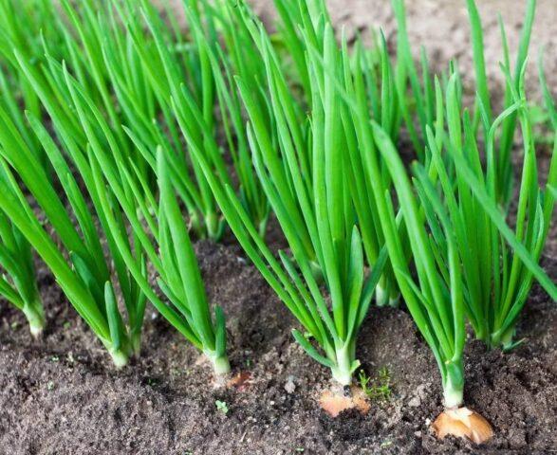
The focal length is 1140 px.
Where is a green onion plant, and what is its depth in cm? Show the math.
Location: (306, 207)
Opposite edges: (260, 25), (340, 383)
Span in the image = sqrt((340 - 260)^2 + (383 - 25)^2) = 367 px
Actual span: about 24.1 cm
Distance from the camera = focal length * actual span / span in the image = 1140 * 24.1 / 367 = 74.9 cm
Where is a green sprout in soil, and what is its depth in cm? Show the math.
Location: (377, 385)
Opposite edges: (359, 373), (391, 395)
Span in the image = sqrt((391 - 359)^2 + (395 - 373)^2) = 39 px
Actual span: about 2.7 cm
Distance from the camera = focal length * actual span / span in the image = 1140 * 2.7 / 39 = 78.9 cm
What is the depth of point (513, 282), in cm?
75.2
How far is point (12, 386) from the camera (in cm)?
81.9
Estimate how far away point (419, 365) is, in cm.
78.5
